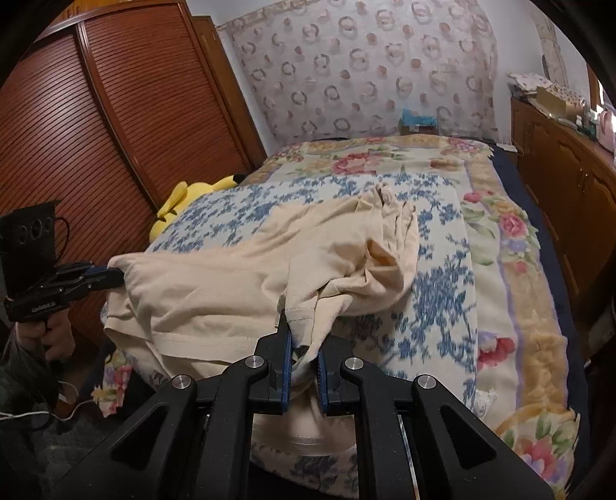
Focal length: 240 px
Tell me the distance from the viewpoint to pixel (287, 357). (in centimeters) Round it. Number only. 8
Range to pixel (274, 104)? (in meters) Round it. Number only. 2.02
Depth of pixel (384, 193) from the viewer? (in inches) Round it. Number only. 12
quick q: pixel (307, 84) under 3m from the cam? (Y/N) Y
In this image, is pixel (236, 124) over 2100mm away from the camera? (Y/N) N
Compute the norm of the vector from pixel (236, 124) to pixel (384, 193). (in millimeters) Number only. 1403
